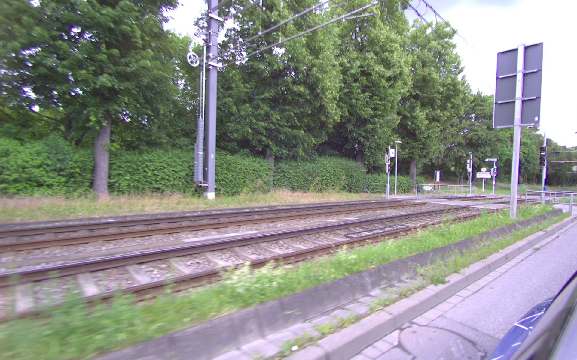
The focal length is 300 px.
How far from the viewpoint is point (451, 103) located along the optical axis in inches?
1020

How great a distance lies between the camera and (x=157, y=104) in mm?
11632

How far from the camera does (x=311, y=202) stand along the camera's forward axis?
46.9 feet

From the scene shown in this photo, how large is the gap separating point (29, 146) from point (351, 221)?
434 inches

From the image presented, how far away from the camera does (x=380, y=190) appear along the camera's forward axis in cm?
2292

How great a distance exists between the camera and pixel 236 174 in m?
14.7

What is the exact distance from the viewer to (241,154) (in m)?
15.6

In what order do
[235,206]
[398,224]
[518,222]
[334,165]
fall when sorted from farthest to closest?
[334,165]
[235,206]
[398,224]
[518,222]

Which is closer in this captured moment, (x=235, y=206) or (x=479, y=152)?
(x=235, y=206)

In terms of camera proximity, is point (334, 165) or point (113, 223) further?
point (334, 165)

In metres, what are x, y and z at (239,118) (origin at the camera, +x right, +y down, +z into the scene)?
(-2.26, -2.80, 14.86)

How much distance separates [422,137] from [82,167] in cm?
2440

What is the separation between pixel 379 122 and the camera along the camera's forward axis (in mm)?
19399

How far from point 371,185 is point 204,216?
51.5 feet

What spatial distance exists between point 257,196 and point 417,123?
16880 mm

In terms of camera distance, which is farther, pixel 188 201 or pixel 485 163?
pixel 485 163

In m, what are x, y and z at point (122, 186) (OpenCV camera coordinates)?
(-6.31, 0.38, 11.58)

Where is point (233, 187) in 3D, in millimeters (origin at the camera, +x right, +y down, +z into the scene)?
(-2548, 546, 14738)

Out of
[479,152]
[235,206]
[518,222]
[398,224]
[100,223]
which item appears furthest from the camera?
[479,152]

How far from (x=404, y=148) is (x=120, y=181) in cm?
2201

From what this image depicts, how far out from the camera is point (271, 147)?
53.1ft

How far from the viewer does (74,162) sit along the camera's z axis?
34.7 ft

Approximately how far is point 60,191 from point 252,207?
6.63 meters
